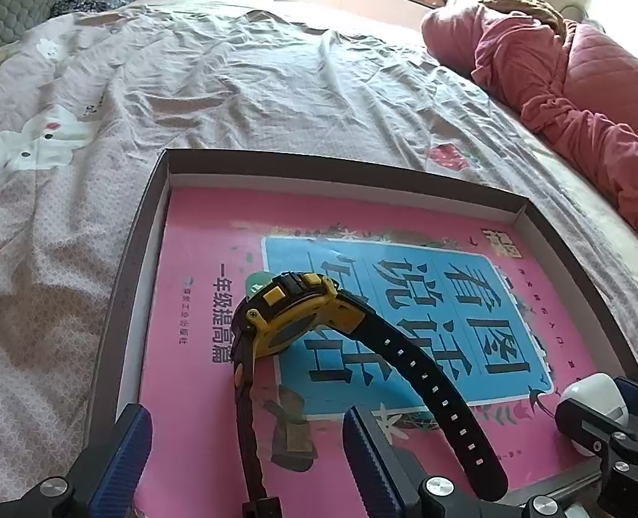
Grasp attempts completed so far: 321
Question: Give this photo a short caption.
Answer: Wristwatch and pink book on a bed

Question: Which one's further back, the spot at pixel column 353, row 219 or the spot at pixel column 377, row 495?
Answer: the spot at pixel column 353, row 219

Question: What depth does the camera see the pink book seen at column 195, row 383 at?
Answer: 0.142 m

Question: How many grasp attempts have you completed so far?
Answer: I have completed 321 grasp attempts so far.

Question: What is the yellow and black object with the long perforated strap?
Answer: It is a wristwatch.

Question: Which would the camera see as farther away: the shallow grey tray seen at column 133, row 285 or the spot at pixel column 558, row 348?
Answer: the spot at pixel column 558, row 348

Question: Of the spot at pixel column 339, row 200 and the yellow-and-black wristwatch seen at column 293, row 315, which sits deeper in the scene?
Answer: the spot at pixel column 339, row 200

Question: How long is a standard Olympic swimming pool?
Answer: 50 metres

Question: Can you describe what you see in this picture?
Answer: A yellow and black wristwatch rests on a pink book with a blue panel inside a shallow box on a bed, with black gripper fingers at the bottom edge.

